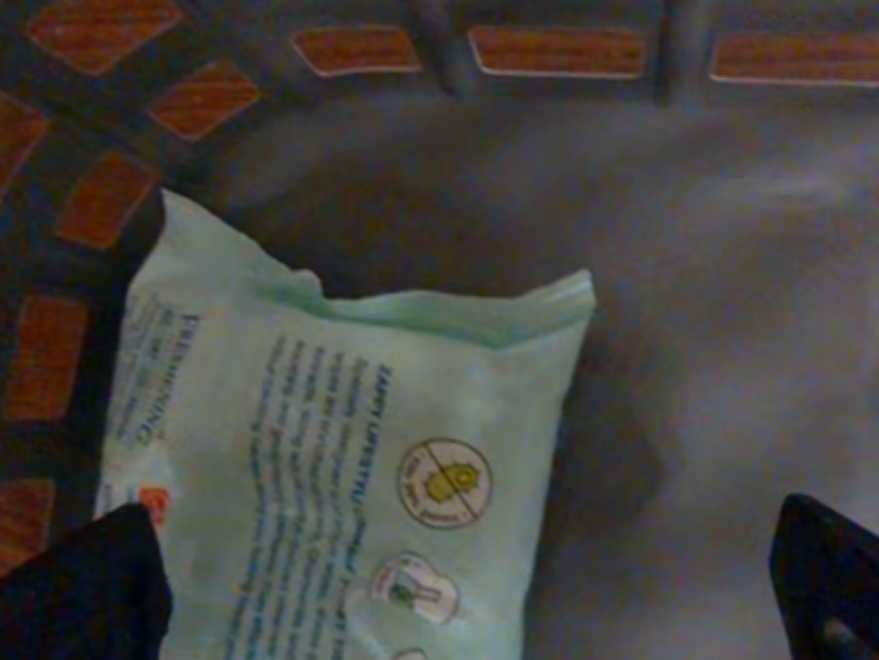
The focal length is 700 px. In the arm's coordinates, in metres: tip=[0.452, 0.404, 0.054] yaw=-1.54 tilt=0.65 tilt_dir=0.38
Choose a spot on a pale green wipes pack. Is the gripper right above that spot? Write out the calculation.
Pale green wipes pack: pixel (342, 474)
Where the gripper would land: (473, 532)
Error right in the picture ≈ -0.018 m
Error up in the picture ≈ 0.008 m
Picture right, in the arm's axes = (cos(yaw), sin(yaw)) = (cos(-1.54), sin(-1.54)) = (0.031, -1.000)
Picture up, in the arm's axes = (-sin(yaw), cos(yaw)) = (1.000, 0.031)
Move = error right × picture right + error up × picture up = -0.018 × (0.031, -1.000) + 0.008 × (1.000, 0.031) = (0.007, 0.018) m
Target = tip + move = (0.452, 0.404) + (0.007, 0.018) = (0.459, 0.422) m
Length of the move = √(0.007² + 0.018²) = 0.019 m
Lined up (within 0.02 m)? 0.019 < 0.02, so yes
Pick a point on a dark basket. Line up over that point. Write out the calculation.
Dark basket: pixel (813, 246)
Where the gripper would land: (473, 532)
Error right in the picture ≈ 0.052 m
Error up in the picture ≈ 0.044 m
Picture right, in the arm's axes = (cos(yaw), sin(yaw)) = (cos(-1.54), sin(-1.54)) = (0.031, -1.000)
Picture up, in the arm's axes = (-sin(yaw), cos(yaw)) = (1.000, 0.031)
Move = error right × picture right + error up × picture up = 0.052 × (0.031, -1.000) + 0.044 × (1.000, 0.031) = (0.046, -0.051) m
Target = tip + move = (0.452, 0.404) + (0.046, -0.051) = (0.498, 0.353) m
Length of the move = √(0.046² + (-0.051)²) = 0.069 m
Lined up already (within 0.02 m)? 0.069 ≥ 0.02, so no
